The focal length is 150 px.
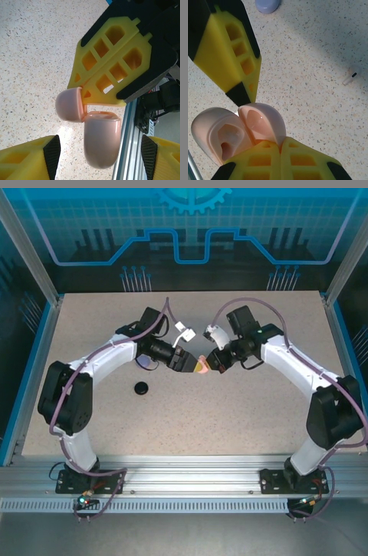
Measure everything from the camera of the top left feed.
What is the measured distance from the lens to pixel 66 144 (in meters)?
0.263

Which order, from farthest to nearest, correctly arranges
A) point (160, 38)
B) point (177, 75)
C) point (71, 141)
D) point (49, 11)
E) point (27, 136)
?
point (49, 11) > point (71, 141) > point (27, 136) > point (177, 75) > point (160, 38)

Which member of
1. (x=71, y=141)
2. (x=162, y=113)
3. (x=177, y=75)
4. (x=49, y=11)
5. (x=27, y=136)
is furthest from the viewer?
(x=162, y=113)

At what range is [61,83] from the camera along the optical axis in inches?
11.49

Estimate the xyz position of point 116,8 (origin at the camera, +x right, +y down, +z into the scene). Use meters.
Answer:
(0.016, -0.047, 0.084)

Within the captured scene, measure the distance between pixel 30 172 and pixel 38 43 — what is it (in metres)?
0.262

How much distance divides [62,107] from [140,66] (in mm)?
48

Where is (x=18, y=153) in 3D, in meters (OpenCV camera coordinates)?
(-0.035, 0.031, 0.072)

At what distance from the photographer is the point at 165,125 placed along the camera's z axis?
1.915 feet

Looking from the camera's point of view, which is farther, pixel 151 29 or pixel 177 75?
pixel 177 75

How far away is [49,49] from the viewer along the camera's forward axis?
294 millimetres

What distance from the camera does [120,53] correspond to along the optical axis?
83 millimetres

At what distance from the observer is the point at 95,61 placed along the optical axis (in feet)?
0.327

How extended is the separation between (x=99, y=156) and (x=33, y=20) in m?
0.294

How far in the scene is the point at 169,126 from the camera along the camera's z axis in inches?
24.16

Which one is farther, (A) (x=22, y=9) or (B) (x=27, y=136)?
(A) (x=22, y=9)

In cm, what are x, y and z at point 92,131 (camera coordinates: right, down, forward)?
(0.2, 2.1, 7.6)

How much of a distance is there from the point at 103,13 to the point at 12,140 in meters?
0.205

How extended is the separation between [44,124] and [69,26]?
0.776ft

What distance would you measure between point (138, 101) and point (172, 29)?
420mm

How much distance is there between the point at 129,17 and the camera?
0.080m

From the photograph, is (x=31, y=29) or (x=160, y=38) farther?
(x=31, y=29)

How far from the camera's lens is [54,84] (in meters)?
0.281
